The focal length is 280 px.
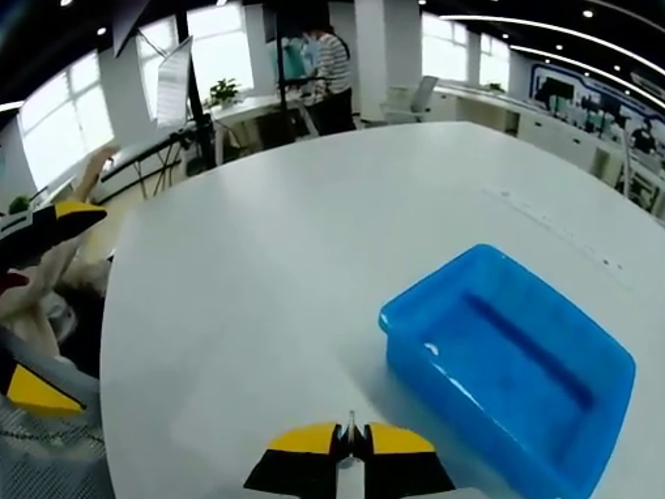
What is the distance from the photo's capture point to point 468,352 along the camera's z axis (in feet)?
0.588

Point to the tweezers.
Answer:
(352, 429)

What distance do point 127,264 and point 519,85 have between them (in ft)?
23.338

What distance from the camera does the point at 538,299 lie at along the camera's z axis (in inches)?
6.44

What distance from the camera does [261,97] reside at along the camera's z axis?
262.5 centimetres

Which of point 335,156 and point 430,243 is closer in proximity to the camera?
point 430,243

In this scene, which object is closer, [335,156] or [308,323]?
[308,323]

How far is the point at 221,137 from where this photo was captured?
173.9cm

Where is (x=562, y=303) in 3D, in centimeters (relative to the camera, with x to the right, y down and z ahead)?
(16.6, 3.3, 14.6)

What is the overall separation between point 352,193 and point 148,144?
0.532m

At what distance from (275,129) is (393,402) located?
2.607 meters

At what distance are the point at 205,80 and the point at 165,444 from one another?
4341 millimetres

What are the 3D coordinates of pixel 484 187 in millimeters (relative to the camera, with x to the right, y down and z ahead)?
(252, -113, 410)

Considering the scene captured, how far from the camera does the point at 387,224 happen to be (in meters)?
0.330

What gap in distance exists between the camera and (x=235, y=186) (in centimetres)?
48.1

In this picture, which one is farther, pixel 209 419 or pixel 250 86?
pixel 250 86

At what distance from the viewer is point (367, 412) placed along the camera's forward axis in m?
0.155

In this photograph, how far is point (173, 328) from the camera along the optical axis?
225mm
